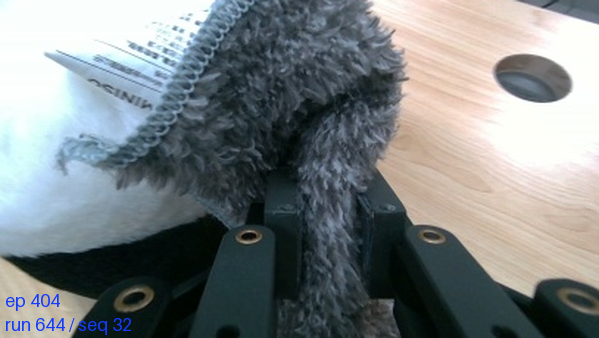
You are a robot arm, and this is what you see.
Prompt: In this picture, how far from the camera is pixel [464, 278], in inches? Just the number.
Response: 2.3

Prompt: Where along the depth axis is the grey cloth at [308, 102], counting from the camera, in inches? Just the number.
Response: 3.4

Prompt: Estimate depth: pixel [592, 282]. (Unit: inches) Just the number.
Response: 6.2

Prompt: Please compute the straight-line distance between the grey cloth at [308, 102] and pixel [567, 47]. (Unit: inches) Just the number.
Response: 10.5

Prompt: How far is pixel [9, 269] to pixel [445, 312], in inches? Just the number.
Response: 9.2

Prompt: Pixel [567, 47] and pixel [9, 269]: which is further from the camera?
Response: pixel [567, 47]

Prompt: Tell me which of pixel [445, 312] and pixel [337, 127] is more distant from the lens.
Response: pixel [337, 127]

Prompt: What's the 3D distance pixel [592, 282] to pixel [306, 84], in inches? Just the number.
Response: 7.0

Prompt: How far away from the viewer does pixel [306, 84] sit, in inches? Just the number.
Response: 3.2

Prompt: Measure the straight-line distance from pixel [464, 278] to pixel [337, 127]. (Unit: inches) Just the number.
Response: 1.7

